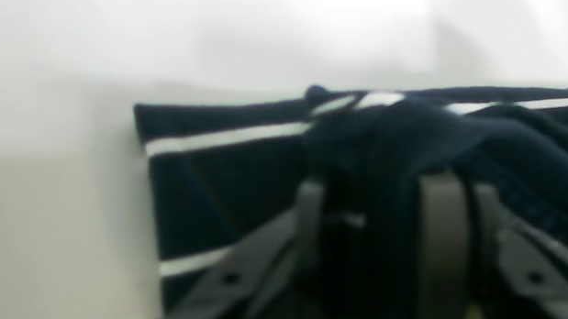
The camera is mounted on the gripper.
Give me the depth of the surface at (140, 179). Answer in a sentence. The depth of the surface at (140, 179) is 12.6 cm.
Quick one: the surface at (473, 56) nearer the lens than the surface at (145, 283)? True or false? false
How far is the surface at (140, 179) located from the surface at (405, 79)? Answer in a sentence. The real-world distance between the surface at (140, 179) and the surface at (405, 79) is approximately 8.8 cm.
